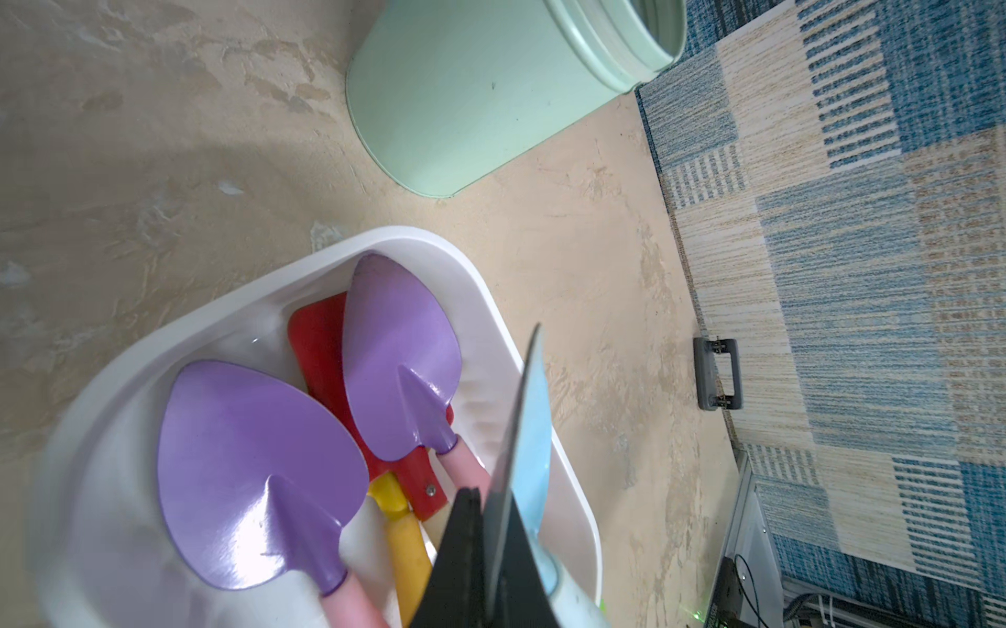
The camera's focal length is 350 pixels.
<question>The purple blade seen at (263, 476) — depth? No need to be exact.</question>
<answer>15 cm</answer>
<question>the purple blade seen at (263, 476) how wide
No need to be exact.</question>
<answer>8 cm</answer>
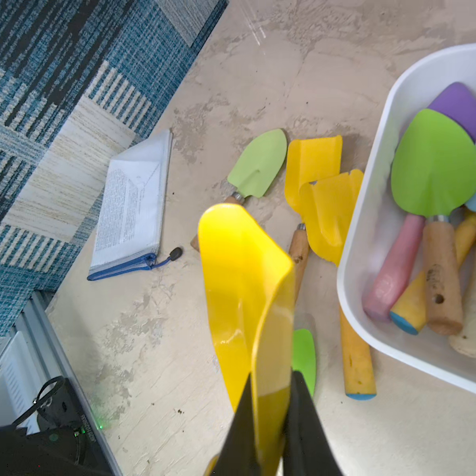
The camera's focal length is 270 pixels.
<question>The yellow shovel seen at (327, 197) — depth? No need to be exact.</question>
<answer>29 cm</answer>
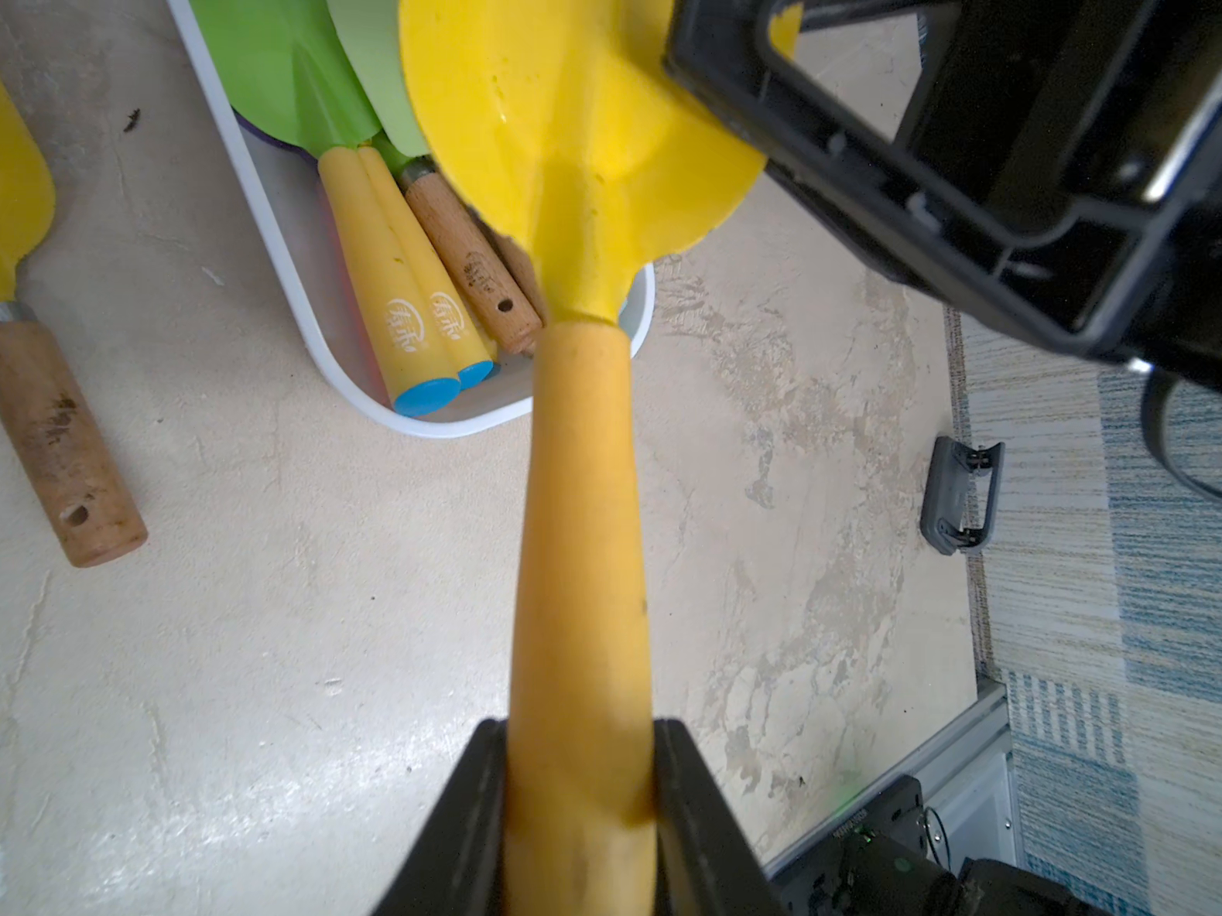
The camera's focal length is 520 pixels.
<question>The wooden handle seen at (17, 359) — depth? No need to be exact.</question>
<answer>17 cm</answer>
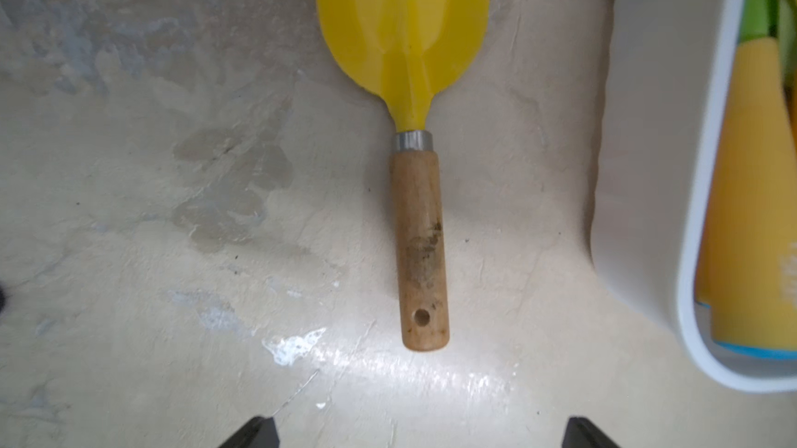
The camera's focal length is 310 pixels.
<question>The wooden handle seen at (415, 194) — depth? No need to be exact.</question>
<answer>13 cm</answer>
